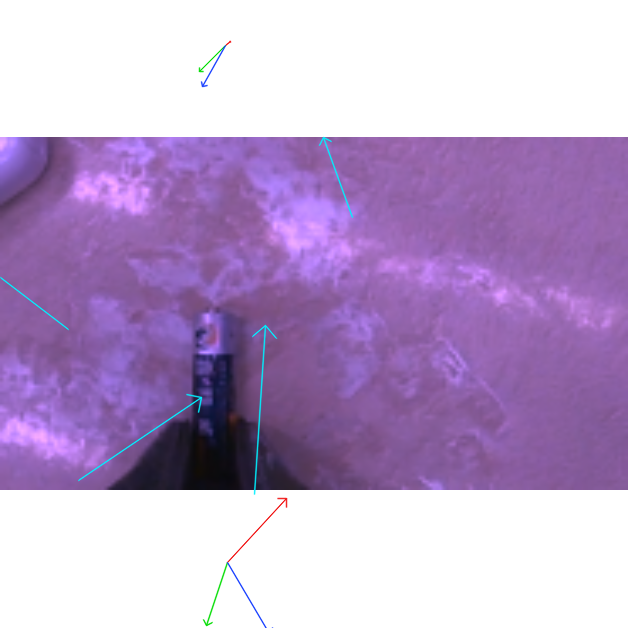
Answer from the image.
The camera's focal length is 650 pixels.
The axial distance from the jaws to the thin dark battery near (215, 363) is 0.4 in.
